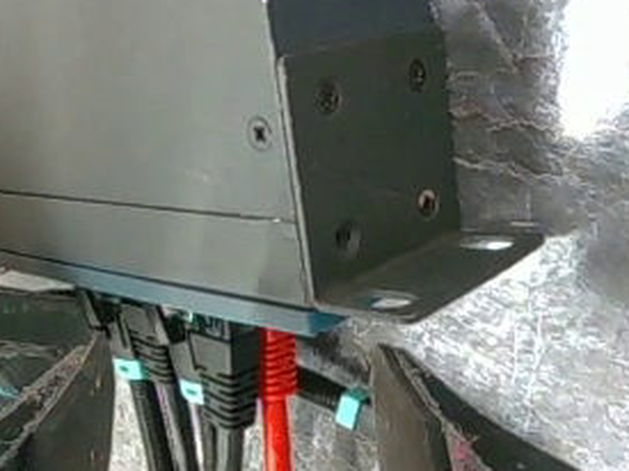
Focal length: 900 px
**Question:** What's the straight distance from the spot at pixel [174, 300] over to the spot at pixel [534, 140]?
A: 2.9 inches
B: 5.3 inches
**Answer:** A

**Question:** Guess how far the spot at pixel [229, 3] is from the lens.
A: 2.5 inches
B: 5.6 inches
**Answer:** B

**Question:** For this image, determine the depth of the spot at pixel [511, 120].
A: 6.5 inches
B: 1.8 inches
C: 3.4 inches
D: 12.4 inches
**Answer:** A

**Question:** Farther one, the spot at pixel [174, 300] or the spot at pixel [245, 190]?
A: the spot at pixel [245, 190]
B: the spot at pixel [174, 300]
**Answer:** B

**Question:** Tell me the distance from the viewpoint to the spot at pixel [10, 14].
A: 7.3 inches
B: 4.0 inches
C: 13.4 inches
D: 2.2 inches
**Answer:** A

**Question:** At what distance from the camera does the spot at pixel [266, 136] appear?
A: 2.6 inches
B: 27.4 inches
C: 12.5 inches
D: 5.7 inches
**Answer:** D

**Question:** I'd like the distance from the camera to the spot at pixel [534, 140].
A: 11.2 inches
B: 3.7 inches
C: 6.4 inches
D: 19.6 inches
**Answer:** C

